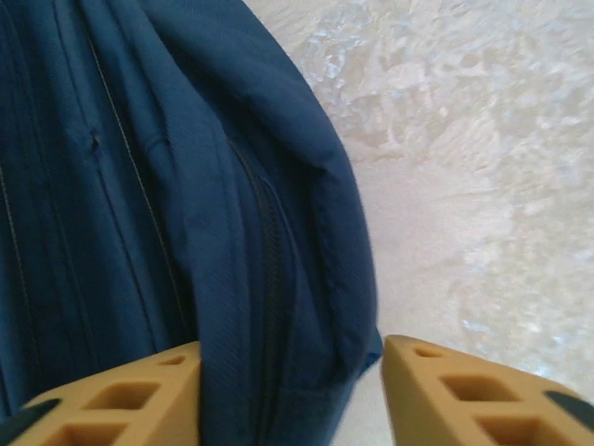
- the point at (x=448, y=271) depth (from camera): 15.7 cm.
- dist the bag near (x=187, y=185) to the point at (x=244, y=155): 2.2 cm.
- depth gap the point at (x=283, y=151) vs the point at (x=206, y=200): 2.0 cm.
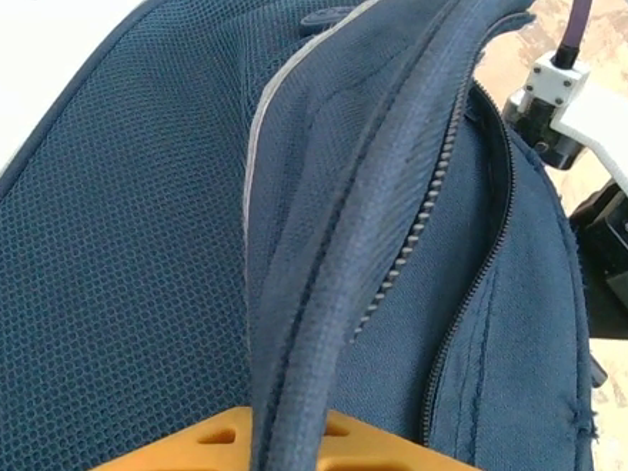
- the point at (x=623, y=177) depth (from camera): 25.0 cm.
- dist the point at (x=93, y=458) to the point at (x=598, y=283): 22.7 cm.
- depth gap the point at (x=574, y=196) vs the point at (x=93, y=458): 28.9 cm.
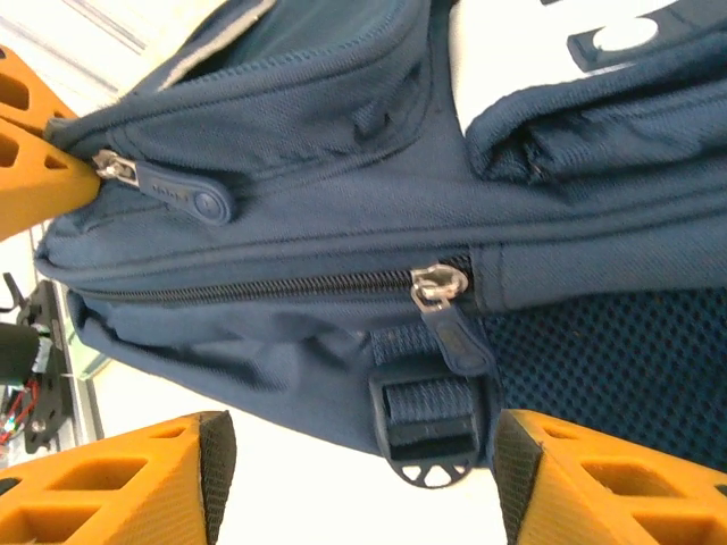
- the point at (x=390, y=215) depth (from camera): 11.4 cm.
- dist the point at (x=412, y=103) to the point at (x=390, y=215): 3.3 cm.
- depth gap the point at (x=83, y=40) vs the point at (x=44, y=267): 40.5 cm.
